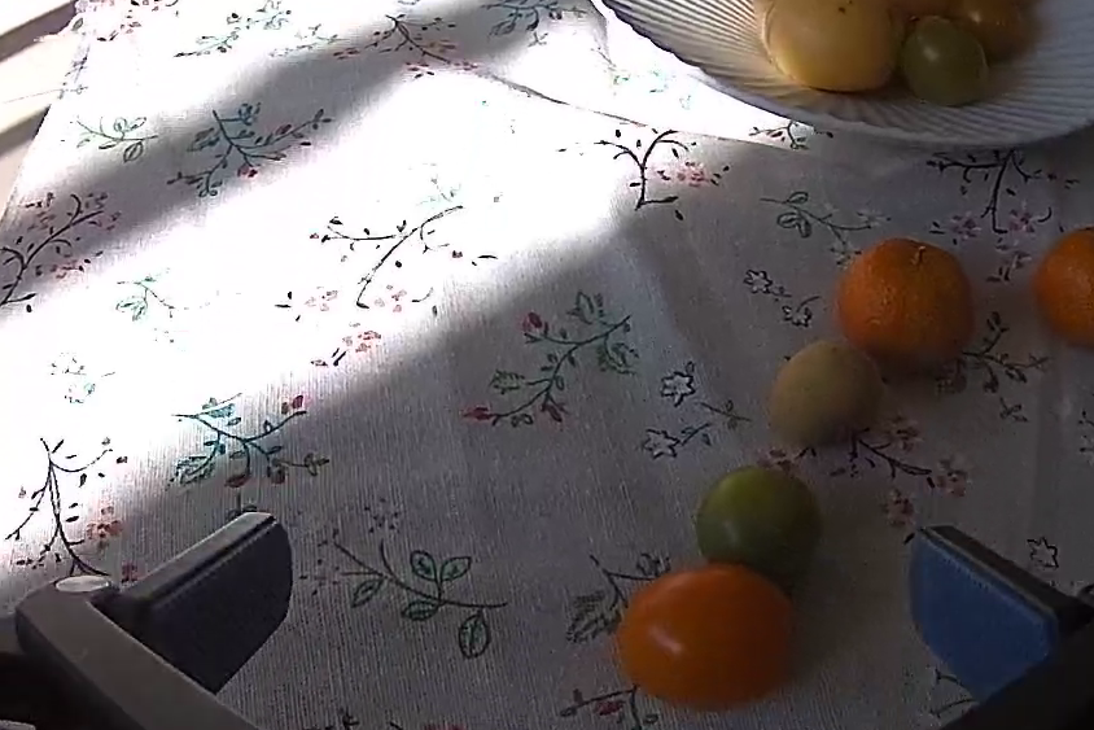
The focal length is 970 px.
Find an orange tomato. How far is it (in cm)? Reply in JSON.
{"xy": [705, 633], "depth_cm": 17.7}
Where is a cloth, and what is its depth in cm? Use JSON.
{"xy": [395, 258], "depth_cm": 27.1}
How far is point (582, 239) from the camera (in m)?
0.28
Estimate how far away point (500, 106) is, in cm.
30.9
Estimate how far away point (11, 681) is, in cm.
7.9
